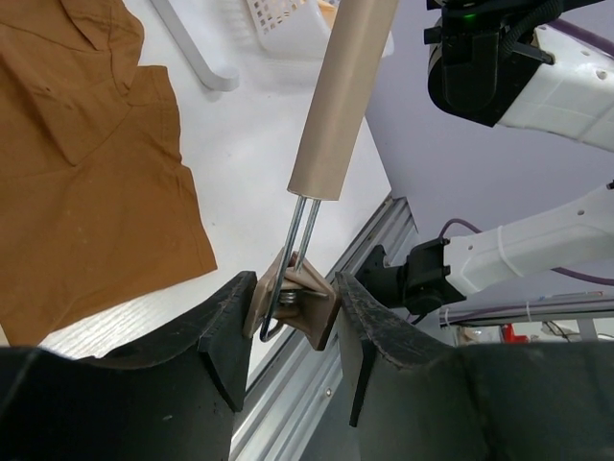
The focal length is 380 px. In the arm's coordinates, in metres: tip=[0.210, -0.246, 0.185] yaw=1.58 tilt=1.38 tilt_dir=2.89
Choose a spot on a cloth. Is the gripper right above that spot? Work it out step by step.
Cloth: at (101, 228)
Where the gripper would land: (89, 317)
Offset right in the image ~ -0.005 m, after correcting for the viewing angle (in raw pixels, the point is right of the landing spot)
Offset up in the image ~ 0.062 m
Image right, in the arm's axes = (cos(yaw), sin(yaw)) = (cos(1.58), sin(1.58)) = (-0.009, 1.000)
Image up, in the arm's axes = (-sin(yaw), cos(yaw)) = (-1.000, -0.009)
Move = offset right * image right + offset up * image up = -0.005 * (-0.009, 1.000) + 0.062 * (-1.000, -0.009) = (-0.062, -0.006) m
Target = tip + move = (0.210, -0.246) + (-0.062, -0.006) = (0.148, -0.252) m
Distance to move = sqrt((-0.062)**2 + (-0.006)**2) = 0.062 m
Lined up (within 0.02 m)? 0.062 >= 0.02, so no
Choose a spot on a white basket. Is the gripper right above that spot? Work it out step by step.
White basket: at (293, 29)
Where the gripper would land: (89, 317)
Offset right in the image ~ 0.133 m
Offset up in the image ~ 0.342 m
Image right, in the arm's axes = (cos(yaw), sin(yaw)) = (cos(1.58), sin(1.58)) = (-0.009, 1.000)
Image up, in the arm's axes = (-sin(yaw), cos(yaw)) = (-1.000, -0.009)
Move = offset right * image right + offset up * image up = 0.133 * (-0.009, 1.000) + 0.342 * (-1.000, -0.009) = (-0.343, 0.130) m
Target = tip + move = (0.210, -0.246) + (-0.343, 0.130) = (-0.133, -0.116) m
Distance to move = sqrt((-0.343)**2 + 0.130**2) = 0.367 m
Lined up (within 0.02 m)? 0.367 >= 0.02, so no
